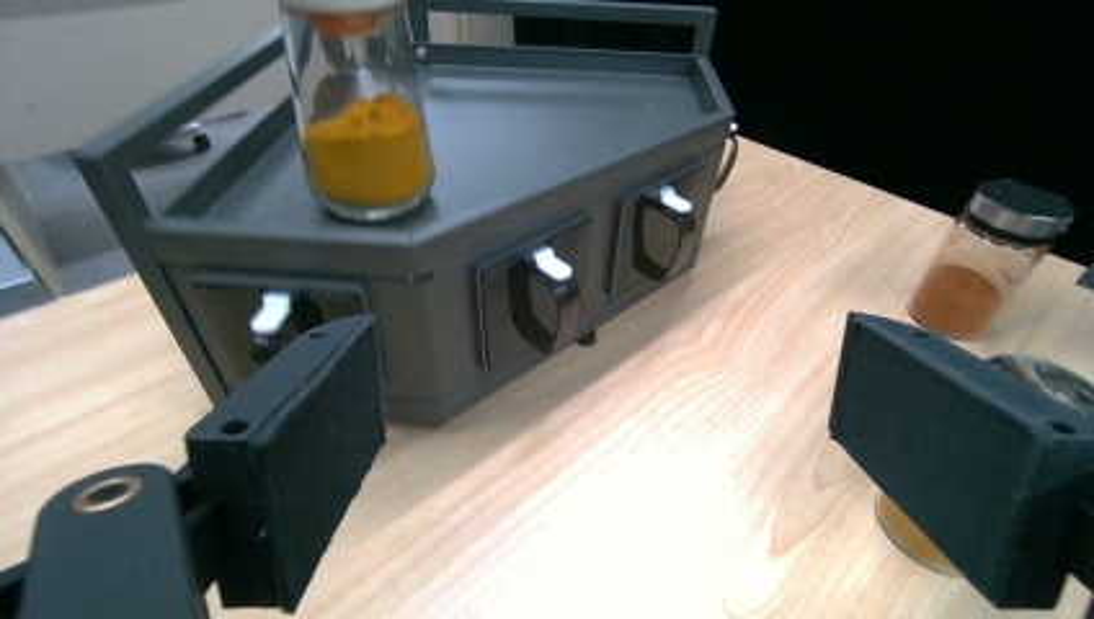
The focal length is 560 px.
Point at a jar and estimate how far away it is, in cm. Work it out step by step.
Location: (347, 37)
Edge pixels: (298, 116), (420, 94)
Size in the image = √((420 - 298)² + (116 - 94)²) = 124 px
True size ≈ 5.9 cm
Depth = focal length × true size / size in the image = 560 × 5.9 / 124 = 26.6 cm
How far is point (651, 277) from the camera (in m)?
0.41
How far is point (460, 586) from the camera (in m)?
0.28
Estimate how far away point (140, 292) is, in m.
0.44
